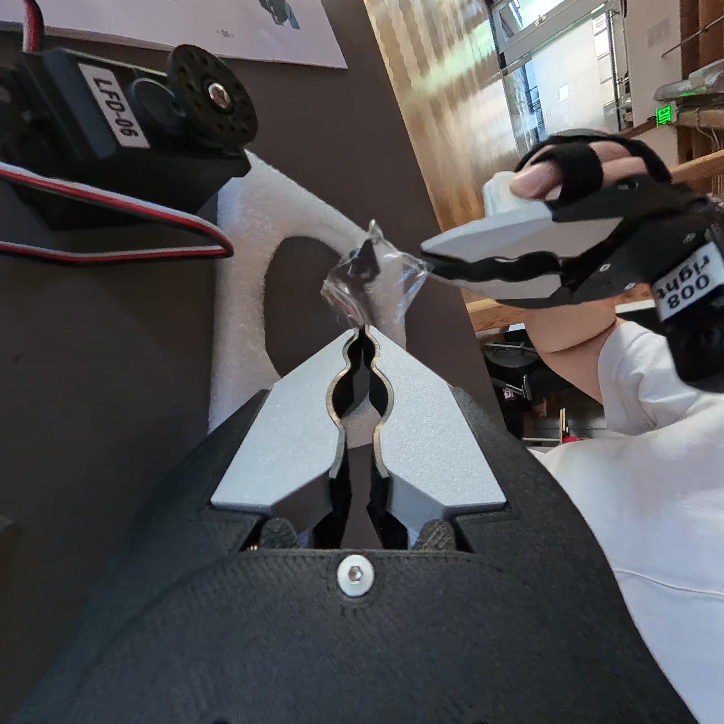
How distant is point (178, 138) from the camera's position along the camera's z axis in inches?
2.90

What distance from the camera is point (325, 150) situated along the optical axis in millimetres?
181

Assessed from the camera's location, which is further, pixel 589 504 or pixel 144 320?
pixel 589 504

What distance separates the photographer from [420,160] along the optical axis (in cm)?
296.0

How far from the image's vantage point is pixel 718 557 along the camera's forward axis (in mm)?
216

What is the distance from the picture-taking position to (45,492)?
0.256 ft

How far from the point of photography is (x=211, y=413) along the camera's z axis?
4.29 inches

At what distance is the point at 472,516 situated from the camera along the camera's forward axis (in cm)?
6.3

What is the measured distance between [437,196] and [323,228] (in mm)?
3510

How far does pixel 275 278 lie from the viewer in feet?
0.463

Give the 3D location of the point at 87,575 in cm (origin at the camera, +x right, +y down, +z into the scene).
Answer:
(-7.1, 5.5, 8.2)

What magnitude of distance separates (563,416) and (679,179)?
9.087 ft

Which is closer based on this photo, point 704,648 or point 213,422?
point 213,422

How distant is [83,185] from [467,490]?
10.4 cm

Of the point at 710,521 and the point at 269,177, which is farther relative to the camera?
the point at 710,521

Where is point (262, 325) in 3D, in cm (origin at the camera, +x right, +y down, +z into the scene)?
(-3.7, -1.4, 11.8)

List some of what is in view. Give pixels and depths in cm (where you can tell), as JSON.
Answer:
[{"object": "small clear plastic bag", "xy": [372, 276]}, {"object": "white sleeve", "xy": [644, 378], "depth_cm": 32.5}, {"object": "white foam sheet", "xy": [243, 308], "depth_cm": 11.3}, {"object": "black servo motor", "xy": [126, 120], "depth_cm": 6.6}]

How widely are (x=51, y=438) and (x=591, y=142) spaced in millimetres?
283
